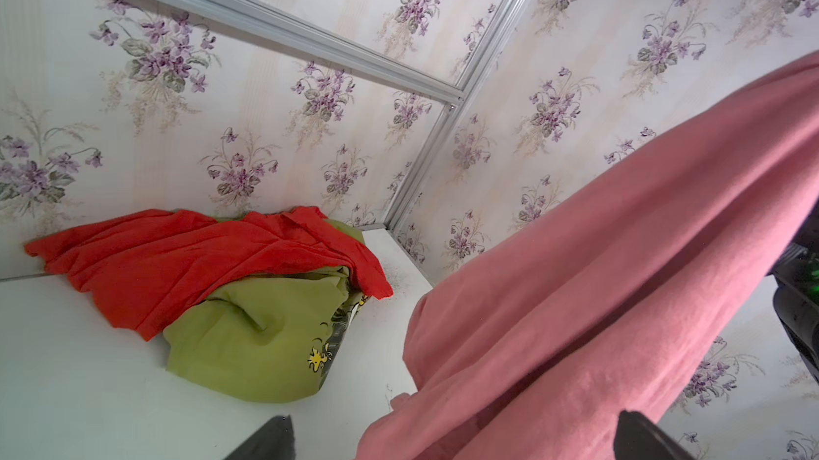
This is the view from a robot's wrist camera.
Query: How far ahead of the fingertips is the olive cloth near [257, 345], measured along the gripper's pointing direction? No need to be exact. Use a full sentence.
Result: Depth-wise, along the approach, the olive cloth near [257, 345] lies in front of the fingers by 0.27 metres.
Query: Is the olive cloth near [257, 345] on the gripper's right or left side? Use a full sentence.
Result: Compared with the jaws, the olive cloth near [257, 345] is off to the left.
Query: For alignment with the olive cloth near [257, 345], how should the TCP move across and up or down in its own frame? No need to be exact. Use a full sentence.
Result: The in-plane displacement from the gripper axis to the olive cloth near [257, 345] amounts to 0.25 metres left and 0.21 metres down.
